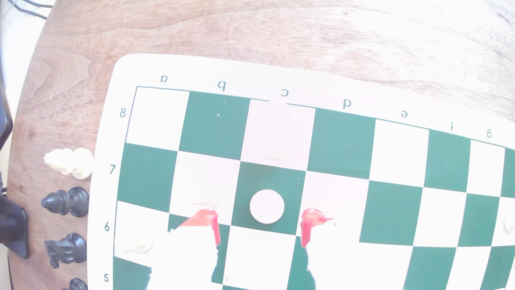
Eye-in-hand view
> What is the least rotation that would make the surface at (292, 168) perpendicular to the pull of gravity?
~0°
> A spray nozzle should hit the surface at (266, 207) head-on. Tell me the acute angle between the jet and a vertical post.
~1°
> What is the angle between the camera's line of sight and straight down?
~8°
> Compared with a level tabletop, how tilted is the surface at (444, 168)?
~0°
